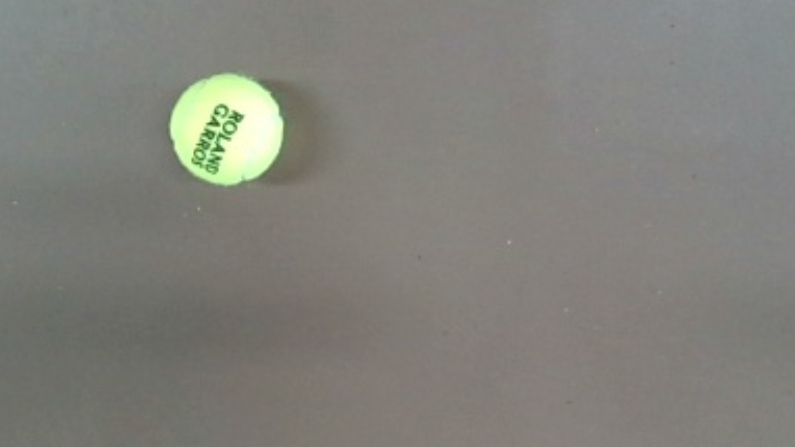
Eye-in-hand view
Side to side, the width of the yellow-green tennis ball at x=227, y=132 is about 6.8 cm.
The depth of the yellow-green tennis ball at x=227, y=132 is 47.9 cm.
